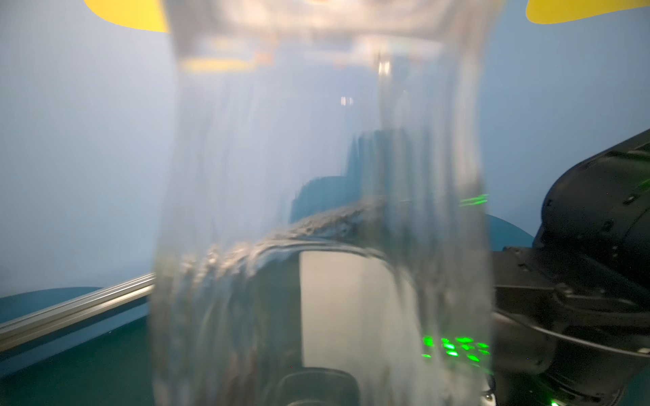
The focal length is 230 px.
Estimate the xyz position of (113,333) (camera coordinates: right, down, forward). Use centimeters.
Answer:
(-39.6, 20.1, 43.1)

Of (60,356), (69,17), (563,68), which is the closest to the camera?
(69,17)

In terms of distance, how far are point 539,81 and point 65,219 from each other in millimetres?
918

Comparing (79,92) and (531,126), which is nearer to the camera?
(79,92)

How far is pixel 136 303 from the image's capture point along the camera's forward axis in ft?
1.505

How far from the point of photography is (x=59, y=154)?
0.348m

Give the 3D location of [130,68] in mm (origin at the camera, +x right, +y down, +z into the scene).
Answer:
(-306, -229, 365)

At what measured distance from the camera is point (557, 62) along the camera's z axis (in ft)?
1.491

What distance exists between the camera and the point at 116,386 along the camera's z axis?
34.5cm

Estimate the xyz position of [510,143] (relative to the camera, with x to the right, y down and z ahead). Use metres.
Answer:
(0.436, -0.164, 0.524)

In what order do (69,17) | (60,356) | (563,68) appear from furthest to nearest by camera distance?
(563,68) > (60,356) > (69,17)

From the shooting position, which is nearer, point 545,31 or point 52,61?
point 52,61

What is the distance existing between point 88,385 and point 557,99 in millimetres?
974

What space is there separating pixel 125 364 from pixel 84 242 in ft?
0.690

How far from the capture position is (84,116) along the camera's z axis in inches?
13.83

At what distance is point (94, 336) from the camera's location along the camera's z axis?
424mm

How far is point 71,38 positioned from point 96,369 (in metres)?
0.472

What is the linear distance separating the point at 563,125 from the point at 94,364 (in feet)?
3.211

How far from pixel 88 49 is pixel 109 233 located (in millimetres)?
275

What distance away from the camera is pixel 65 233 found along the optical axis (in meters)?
0.380

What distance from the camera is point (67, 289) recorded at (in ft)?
1.326

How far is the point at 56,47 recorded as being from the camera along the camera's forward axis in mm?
316

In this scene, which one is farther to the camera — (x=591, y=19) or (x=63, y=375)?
(x=591, y=19)
